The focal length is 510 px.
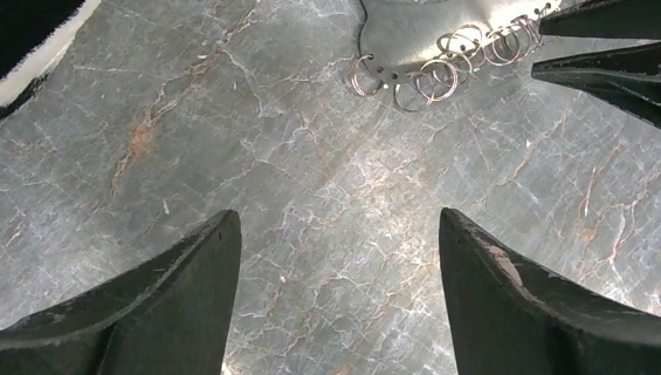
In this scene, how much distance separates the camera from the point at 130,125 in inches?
9.84

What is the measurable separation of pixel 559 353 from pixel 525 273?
0.030 m

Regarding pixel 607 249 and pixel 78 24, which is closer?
pixel 78 24

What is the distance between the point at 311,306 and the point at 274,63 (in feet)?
0.439

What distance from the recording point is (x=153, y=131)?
25.4 cm

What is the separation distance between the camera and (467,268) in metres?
0.113

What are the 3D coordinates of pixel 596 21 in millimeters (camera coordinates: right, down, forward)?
(136, -85, 249)

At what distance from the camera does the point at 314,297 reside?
0.284m

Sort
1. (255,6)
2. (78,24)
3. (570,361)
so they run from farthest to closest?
(255,6) > (78,24) > (570,361)

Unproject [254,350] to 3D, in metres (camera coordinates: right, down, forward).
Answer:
(-0.040, 0.087, 0.276)

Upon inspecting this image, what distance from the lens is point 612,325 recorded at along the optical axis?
0.223ft

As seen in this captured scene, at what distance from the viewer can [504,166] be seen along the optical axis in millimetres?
313

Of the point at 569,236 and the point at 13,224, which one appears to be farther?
the point at 569,236

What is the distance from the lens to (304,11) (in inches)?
10.66

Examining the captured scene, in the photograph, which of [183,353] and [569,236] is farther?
[569,236]

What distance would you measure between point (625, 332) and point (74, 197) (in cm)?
24.3

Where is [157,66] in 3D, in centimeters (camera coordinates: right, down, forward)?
(-8.7, -6.1, 25.1)

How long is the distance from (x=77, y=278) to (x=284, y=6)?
172 millimetres

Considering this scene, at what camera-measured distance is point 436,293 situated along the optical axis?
1.003 feet

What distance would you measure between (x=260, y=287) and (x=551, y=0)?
0.835ft

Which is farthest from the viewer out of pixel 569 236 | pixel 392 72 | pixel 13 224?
pixel 569 236

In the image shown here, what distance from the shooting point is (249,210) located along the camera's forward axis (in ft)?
0.886

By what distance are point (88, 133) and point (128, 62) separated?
39mm
